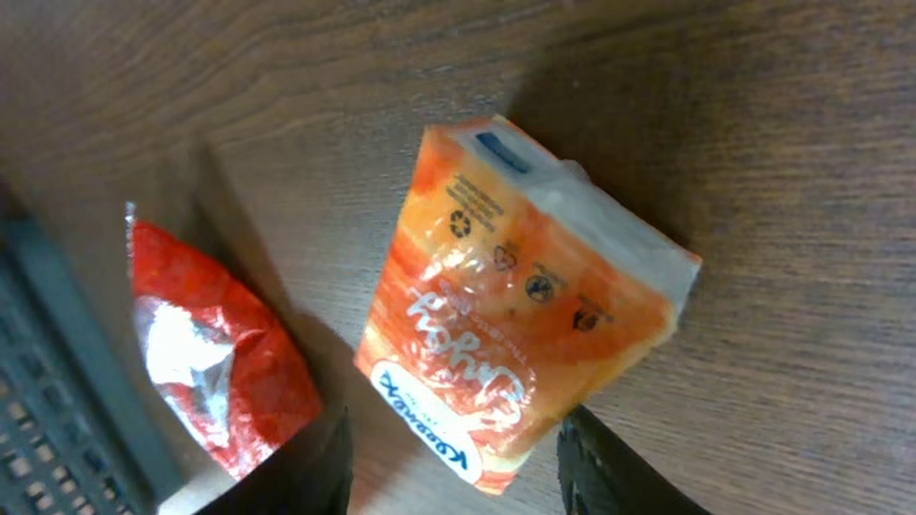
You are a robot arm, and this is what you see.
What's the left-right and up-down distance between where the gripper is pointing and the orange tissue pack? Answer in a sentence.
Answer: The horizontal and vertical correction to target the orange tissue pack is 1 cm right and 3 cm up.
what is distance of the orange tissue pack to the camera
Answer in a sentence.
Answer: The camera sees the orange tissue pack at a depth of 8 cm.
